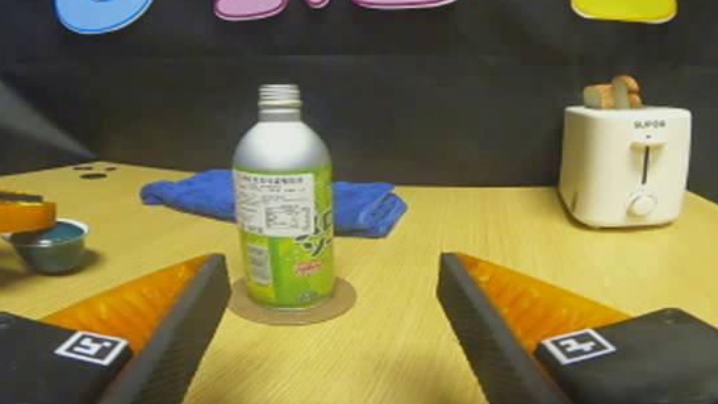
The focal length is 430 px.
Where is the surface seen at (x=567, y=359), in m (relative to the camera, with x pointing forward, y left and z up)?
(0.081, -0.046, -0.043)

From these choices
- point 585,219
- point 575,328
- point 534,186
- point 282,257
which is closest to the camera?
point 575,328

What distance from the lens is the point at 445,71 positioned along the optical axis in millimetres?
546

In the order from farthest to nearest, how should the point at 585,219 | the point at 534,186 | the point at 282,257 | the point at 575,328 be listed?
the point at 534,186 → the point at 585,219 → the point at 282,257 → the point at 575,328

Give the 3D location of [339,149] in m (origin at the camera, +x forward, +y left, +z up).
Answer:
(0.621, 0.028, 0.088)

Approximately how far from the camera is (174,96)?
62.6 centimetres

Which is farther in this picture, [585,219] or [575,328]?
[585,219]

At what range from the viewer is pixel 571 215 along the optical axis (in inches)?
17.92

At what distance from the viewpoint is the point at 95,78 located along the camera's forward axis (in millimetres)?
621

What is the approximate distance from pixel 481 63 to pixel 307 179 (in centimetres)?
39.6

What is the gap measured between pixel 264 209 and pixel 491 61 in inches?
16.81

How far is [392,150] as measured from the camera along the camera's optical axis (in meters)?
0.609

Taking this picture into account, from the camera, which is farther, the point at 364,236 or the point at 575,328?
the point at 364,236

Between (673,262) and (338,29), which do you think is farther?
(338,29)

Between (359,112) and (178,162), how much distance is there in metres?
0.338

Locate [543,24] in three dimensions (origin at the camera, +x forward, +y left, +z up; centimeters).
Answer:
(49.0, -26.2, 26.1)

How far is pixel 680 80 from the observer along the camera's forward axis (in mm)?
482

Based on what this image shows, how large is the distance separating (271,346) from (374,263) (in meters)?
0.146

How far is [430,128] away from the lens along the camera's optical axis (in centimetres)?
58.6

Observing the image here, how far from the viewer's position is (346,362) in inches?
8.91

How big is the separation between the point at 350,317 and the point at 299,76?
432 mm

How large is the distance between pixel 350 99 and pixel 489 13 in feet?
0.797

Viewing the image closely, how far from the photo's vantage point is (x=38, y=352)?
7.2 cm
